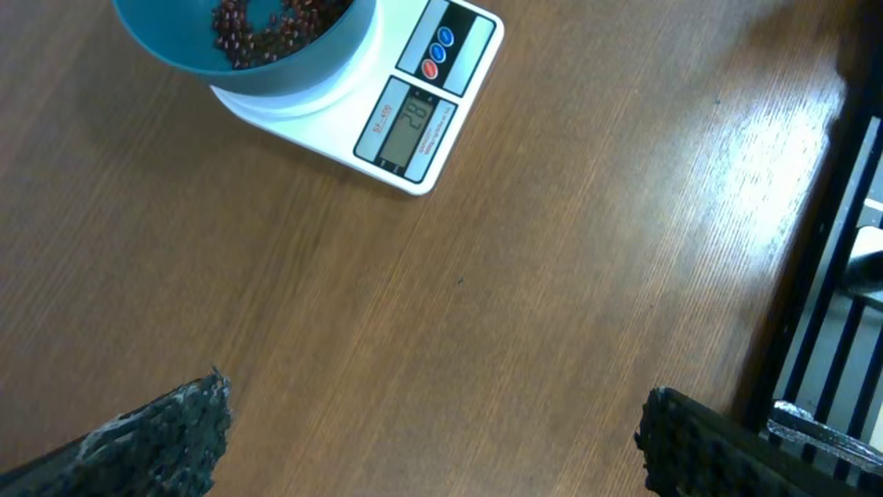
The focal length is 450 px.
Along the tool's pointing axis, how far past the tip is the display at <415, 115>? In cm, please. It's 27.0 cm.
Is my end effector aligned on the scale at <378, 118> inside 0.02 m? no
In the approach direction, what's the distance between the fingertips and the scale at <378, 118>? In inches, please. Around 10.6 in to go.
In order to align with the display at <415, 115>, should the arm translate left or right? I'd say left.
